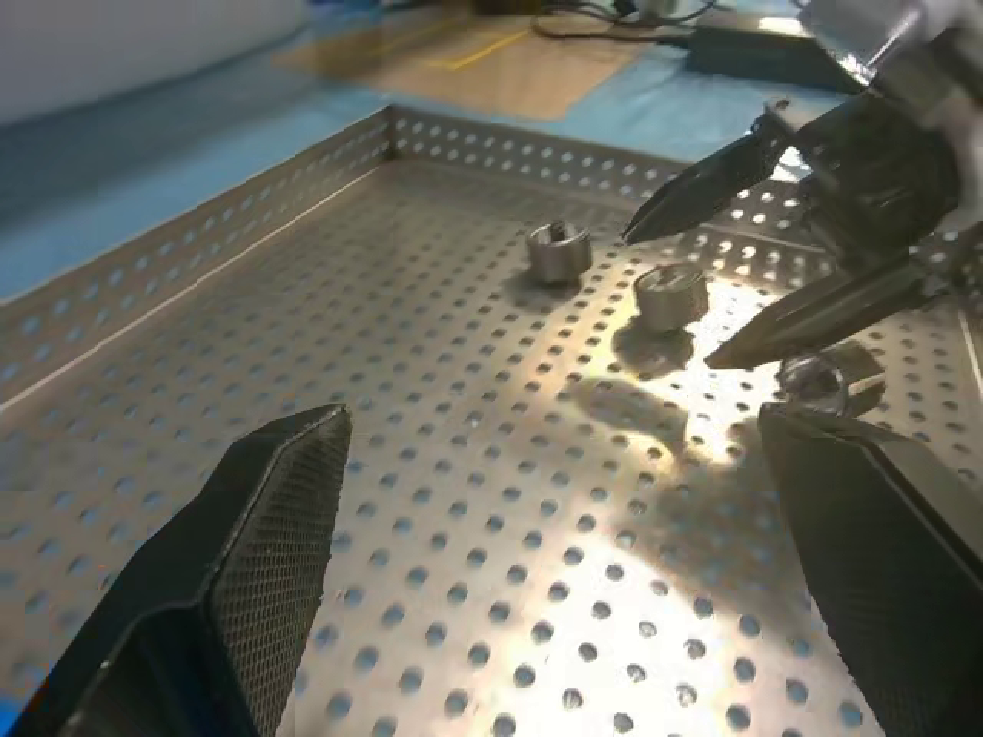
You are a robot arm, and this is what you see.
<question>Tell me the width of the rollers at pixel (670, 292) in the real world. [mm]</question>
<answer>33 mm</answer>
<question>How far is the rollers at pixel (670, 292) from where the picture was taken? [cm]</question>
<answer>28.7 cm</answer>
